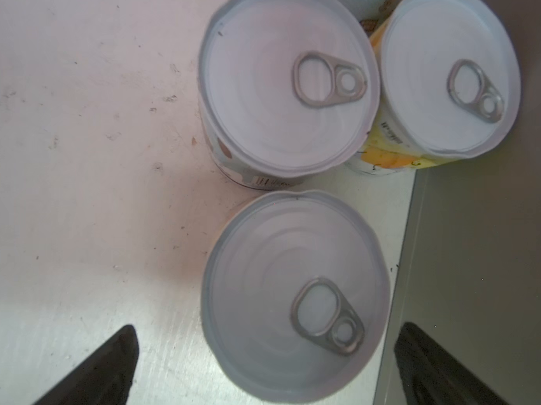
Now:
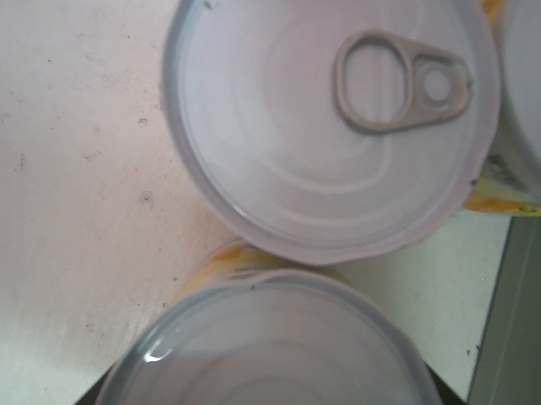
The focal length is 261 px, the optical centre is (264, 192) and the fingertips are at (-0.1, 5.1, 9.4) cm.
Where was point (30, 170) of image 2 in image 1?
[63, 147]
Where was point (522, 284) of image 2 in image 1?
[420, 217]
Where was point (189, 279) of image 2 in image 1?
[194, 226]
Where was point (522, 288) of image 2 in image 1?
[420, 220]
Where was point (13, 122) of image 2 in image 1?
[47, 109]
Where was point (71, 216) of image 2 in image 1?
[98, 182]
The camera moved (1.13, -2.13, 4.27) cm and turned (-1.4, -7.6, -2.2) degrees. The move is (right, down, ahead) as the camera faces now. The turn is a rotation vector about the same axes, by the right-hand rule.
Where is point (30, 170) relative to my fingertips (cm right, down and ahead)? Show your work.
Match in image 1: (63, 147)
Lens distortion: small
Corrected for the turn = (63, 147) rotated by (1.4, 7.6, 2.2) degrees = (114, 138)
Parallax in x = 114 - 30 = 84 px
Pixels from centre = 114 - 264 = -150 px
Depth = (focal length * move right - pixels from centre * move ahead) / parallax = (261 * 1.13 - (-150) * 4.27) / 84 = (294.93 - (-640.5)) / 84 = 935.43 / 84 = 11.1 cm
Right of the camera = (x - centre x) * depth / focal length = (30 - 264) * 11.1 / 261 = -10.0 cm
Down from the camera = (y - centre y) * depth / focal length = (170 - 192) * 11.1 / 261 = -0.9 cm
Offset = (right, down, depth) - fingertips = (-10.0, -0.9, 11.1) - (-0.1, 5.1, 9.4) = (-9.9, -6.0, 1.7) cm
If I closed now, would that point be between the fingertips? no
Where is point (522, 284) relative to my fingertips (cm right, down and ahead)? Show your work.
Match in image 1: (420, 217)
Lens distortion: small
Corrected for the turn = (420, 217) rotated by (1.4, 7.6, 2.2) degrees = (470, 220)
Parallax in y = 220 - 284 = -64 px
Pixels from centre = 220 - 192 = 28 px
Depth = (focal length * move down - pixels from centre * move ahead) / parallax = (261 * (-2.13) - 28 * 4.27) / (-64) = (-555.93 - 119.56) / (-64) = -675.49 / (-64) = 10.6 cm
Right of the camera ~ 10.5 cm
Down from the camera ~ 3.5 cm
Offset = (right, down, depth) - fingertips = (10.5, 3.5, 10.6) - (-0.1, 5.1, 9.4) = (10.6, -1.6, 1.2) cm
If I closed now, would that point be between the fingertips? no
